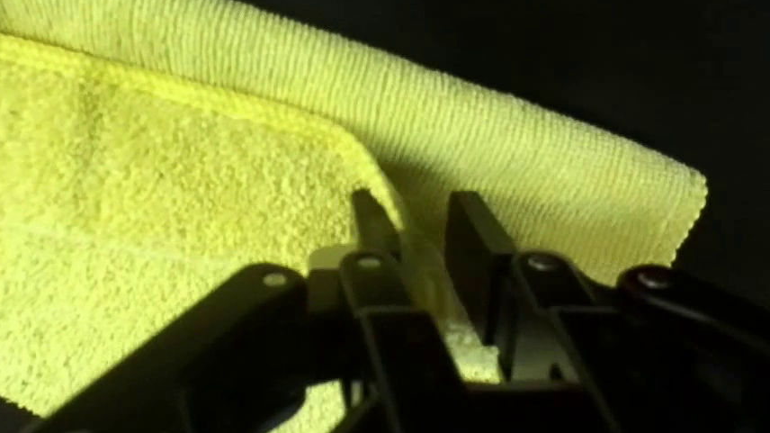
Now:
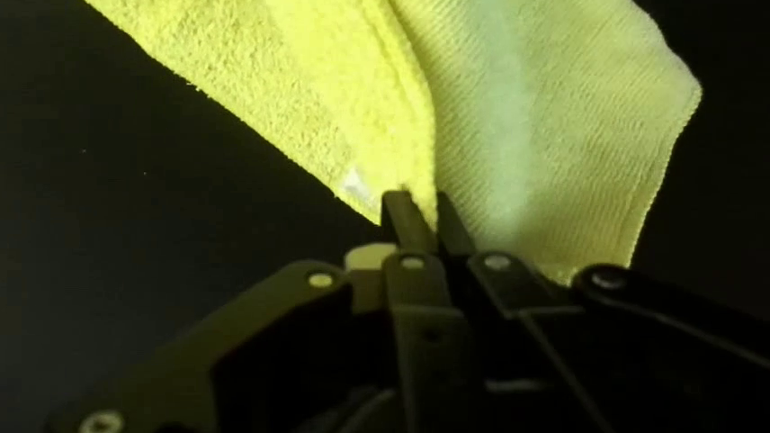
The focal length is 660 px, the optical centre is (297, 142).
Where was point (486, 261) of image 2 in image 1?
on the gripper
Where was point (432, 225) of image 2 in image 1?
on the gripper
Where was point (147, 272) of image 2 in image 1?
out of view
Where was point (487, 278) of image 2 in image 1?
on the gripper
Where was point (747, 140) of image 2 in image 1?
out of view
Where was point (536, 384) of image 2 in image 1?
on the gripper
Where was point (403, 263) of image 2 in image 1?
on the gripper
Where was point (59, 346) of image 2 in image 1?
out of view
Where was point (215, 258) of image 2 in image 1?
out of view
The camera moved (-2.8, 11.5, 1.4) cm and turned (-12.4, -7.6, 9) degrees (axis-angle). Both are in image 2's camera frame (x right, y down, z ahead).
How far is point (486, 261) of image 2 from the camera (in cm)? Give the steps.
In image 1: it moves with the camera, so can't triangulate
Depth by eye ~ 13.0 cm
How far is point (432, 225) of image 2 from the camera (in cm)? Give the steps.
In image 1: it moves with the camera, so can't triangulate
Depth by eye ~ 15.6 cm
